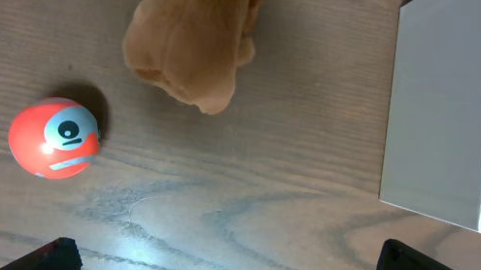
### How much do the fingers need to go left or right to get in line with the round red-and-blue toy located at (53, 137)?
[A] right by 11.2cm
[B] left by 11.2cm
[B]

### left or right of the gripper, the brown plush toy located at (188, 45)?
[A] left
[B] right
[A]

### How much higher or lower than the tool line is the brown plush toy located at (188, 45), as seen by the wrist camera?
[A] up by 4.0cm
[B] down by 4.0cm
[A]

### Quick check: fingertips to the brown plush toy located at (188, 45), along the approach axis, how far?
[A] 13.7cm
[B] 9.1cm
[A]

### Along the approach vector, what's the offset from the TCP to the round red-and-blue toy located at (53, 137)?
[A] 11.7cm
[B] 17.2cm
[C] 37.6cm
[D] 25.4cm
[A]

